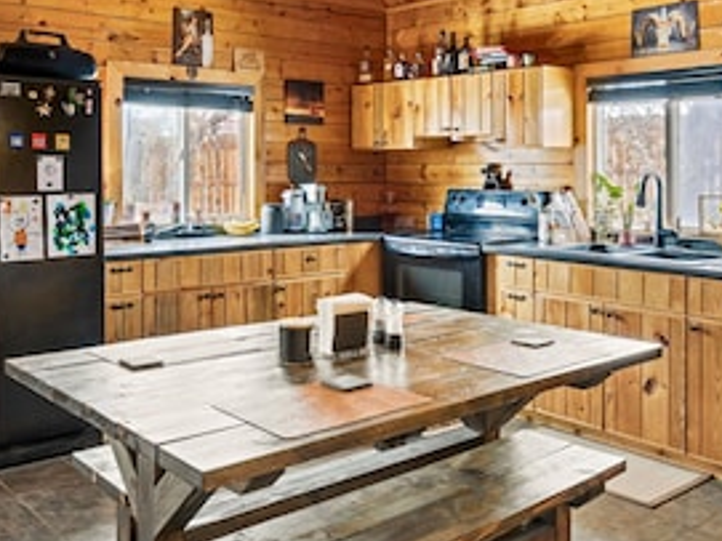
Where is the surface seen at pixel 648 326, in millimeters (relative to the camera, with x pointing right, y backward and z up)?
(1399, -4204, -254)

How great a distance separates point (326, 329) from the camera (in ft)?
8.63

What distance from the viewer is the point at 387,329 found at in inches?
108

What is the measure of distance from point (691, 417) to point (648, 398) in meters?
0.22

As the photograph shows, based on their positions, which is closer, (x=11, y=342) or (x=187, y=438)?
(x=187, y=438)

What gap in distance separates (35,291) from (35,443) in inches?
28.8

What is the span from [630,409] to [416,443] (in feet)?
5.60

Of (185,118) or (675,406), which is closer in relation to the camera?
(675,406)

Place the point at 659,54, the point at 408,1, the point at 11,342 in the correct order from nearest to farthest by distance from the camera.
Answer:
the point at 11,342
the point at 659,54
the point at 408,1

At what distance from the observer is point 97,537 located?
11.0ft

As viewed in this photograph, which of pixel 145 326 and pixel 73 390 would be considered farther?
pixel 145 326

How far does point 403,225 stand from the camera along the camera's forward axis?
625 centimetres

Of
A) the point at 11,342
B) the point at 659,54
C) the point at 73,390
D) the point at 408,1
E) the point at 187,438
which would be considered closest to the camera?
the point at 187,438

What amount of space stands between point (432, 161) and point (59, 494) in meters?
3.42

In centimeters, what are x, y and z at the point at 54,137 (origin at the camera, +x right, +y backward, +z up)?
(-151, -399, 66)

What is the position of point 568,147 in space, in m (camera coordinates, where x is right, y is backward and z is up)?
(1.28, -5.16, 0.77)

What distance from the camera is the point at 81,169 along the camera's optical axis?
411cm

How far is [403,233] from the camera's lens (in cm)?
580

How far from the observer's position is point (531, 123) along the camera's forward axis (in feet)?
16.6

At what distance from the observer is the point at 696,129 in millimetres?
4715

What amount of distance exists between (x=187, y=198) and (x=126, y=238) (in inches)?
23.6

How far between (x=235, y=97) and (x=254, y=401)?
12.1ft

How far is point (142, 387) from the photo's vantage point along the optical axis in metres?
2.29
